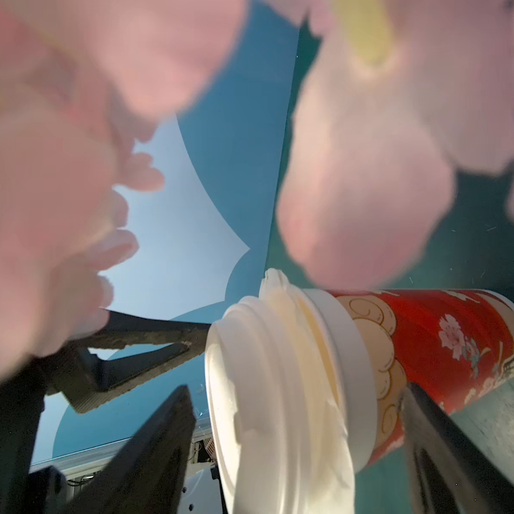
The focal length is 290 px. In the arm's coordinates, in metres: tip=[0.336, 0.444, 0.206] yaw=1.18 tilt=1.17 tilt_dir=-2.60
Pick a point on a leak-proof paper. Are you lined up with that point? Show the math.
Leak-proof paper: at (308, 329)
Spot straight below the gripper: (322, 405)
Gap right in the picture ~ -0.008 m
Gap up in the picture ~ 0.024 m
Picture right, in the arm's axes = (cos(yaw), sin(yaw)) = (cos(1.18), sin(1.18)) = (0.381, 0.925)
Picture up, in the arm's axes = (-sin(yaw), cos(yaw)) = (-0.925, 0.381)
Move = gap right * picture right + gap up * picture up = -0.008 * (0.381, 0.925) + 0.024 * (-0.925, 0.381) = (-0.025, 0.002) m
Target = tip + move = (0.336, 0.444) + (-0.025, 0.002) = (0.311, 0.446) m
Distance to move = sqrt((-0.025)**2 + 0.002**2) = 0.025 m
Lined up (within 0.02 m)? 0.025 >= 0.02, so no
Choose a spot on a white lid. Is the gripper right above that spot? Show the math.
White lid: at (247, 399)
Spot straight below the gripper: (322, 405)
Gap right in the picture ~ -0.010 m
Gap up in the picture ~ 0.003 m
Picture right, in the arm's axes = (cos(yaw), sin(yaw)) = (cos(1.18), sin(1.18)) = (0.381, 0.925)
Picture up, in the arm's axes = (-sin(yaw), cos(yaw)) = (-0.925, 0.381)
Move = gap right * picture right + gap up * picture up = -0.010 * (0.381, 0.925) + 0.003 * (-0.925, 0.381) = (-0.007, -0.008) m
Target = tip + move = (0.336, 0.444) + (-0.007, -0.008) = (0.329, 0.436) m
Distance to move = sqrt((-0.007)**2 + (-0.008)**2) = 0.011 m
Lined up (within 0.02 m)? 0.011 < 0.02, so yes
